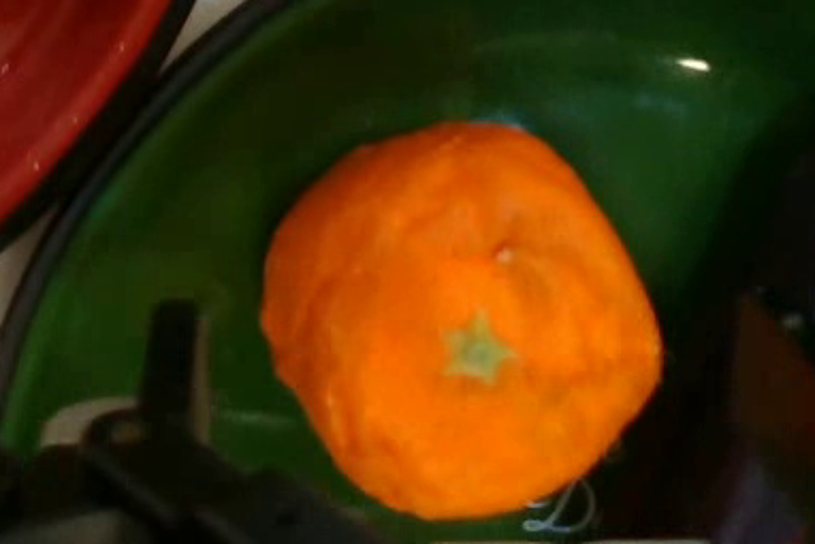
From this photo, how wide is the orange? (Unit: inches) Answer: 2.2 inches or so.
Which of the orange and the green plate is the camera farther from? Answer: The green plate is the more distant one.
